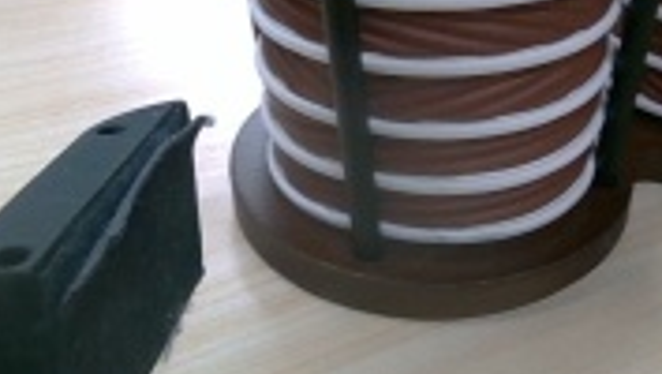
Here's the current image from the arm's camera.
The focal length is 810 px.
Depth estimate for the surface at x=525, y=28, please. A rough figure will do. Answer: 16 centimetres from the camera.
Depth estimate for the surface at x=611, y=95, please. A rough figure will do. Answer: 19 centimetres from the camera.
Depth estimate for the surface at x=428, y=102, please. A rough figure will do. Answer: 16 centimetres from the camera.
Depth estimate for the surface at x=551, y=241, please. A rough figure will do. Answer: 19 centimetres from the camera.
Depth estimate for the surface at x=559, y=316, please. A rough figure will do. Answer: 18 centimetres from the camera.
